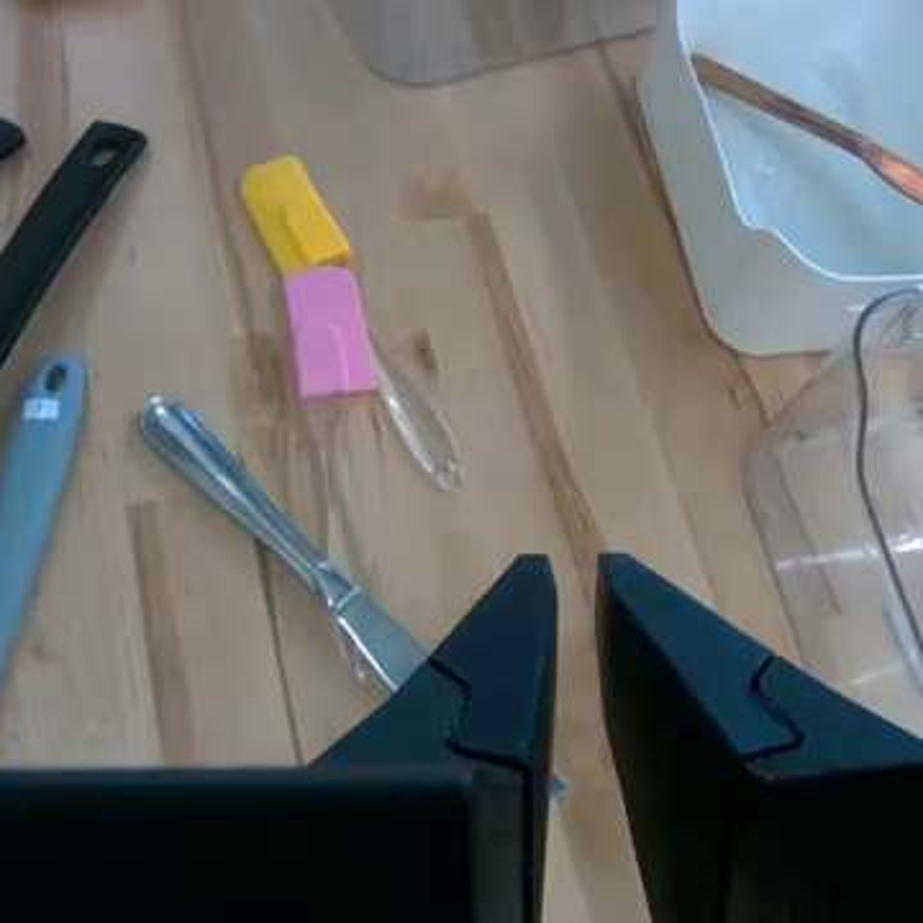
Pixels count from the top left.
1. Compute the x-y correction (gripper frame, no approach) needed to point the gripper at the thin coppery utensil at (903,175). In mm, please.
172 to the right; 42 up
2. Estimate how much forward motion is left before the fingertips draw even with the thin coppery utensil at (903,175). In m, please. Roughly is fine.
0.31
